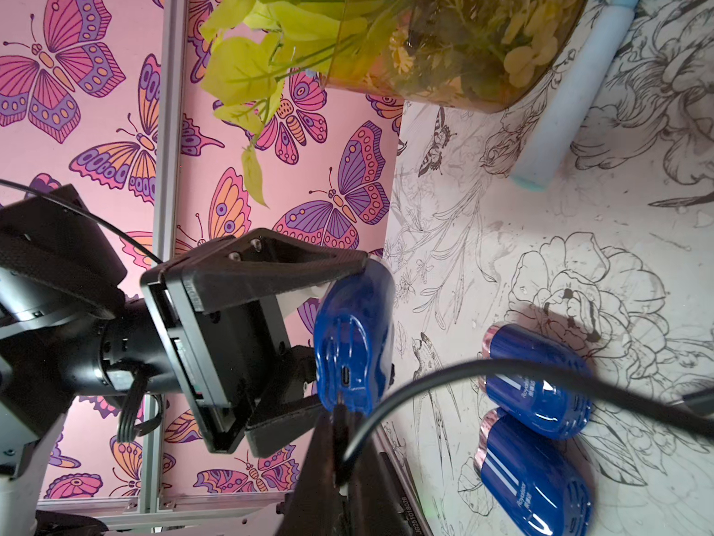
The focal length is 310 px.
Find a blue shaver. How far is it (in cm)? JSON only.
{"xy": [538, 487], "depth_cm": 18.3}
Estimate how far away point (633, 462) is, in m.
0.163
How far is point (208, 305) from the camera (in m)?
0.137
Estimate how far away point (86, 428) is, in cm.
60.2
